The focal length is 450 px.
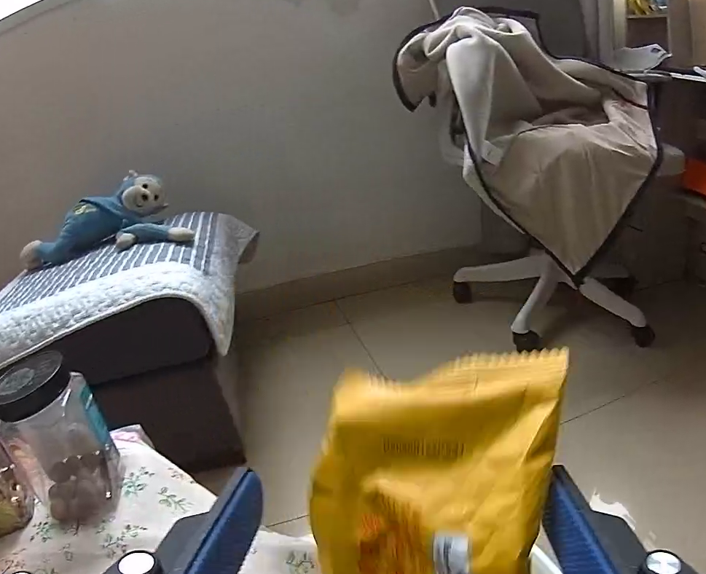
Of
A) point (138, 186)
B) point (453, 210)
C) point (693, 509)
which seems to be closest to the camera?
point (693, 509)

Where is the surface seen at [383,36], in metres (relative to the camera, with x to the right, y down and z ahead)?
(0.065, -0.713, 1.129)

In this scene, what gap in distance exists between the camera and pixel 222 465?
2.475 feet

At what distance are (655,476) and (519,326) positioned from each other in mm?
465

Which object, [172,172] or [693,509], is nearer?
[693,509]

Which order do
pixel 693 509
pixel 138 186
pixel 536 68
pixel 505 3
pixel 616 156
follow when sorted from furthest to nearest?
pixel 505 3 > pixel 138 186 > pixel 536 68 > pixel 616 156 > pixel 693 509

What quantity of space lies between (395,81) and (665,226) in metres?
0.945

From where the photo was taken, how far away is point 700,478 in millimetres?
558

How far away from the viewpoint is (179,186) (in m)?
1.128

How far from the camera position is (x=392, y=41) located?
1.139 meters

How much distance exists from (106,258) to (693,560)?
3.711 ft

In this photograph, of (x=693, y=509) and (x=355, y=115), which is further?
(x=355, y=115)

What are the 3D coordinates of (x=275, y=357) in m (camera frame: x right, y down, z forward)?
(-0.194, 0.171, 1.104)

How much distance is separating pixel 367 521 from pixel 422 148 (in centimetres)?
127.7

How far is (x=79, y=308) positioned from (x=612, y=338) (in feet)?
3.724

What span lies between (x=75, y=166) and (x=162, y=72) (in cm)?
32.9

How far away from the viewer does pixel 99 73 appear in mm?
951

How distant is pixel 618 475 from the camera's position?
2.018ft

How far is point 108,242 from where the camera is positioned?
87.9 cm

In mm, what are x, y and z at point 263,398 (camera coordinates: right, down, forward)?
(-198, 237, 947)

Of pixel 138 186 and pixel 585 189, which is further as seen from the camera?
pixel 138 186

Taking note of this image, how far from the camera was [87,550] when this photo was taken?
12.75 inches

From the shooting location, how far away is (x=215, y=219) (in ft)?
3.228
